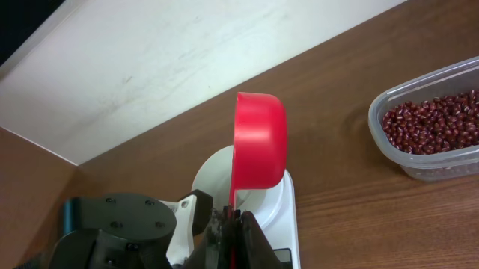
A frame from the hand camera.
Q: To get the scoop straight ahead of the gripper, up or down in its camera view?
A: up
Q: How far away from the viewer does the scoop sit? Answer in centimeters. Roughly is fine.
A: about 11 centimeters
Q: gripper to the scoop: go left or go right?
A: right
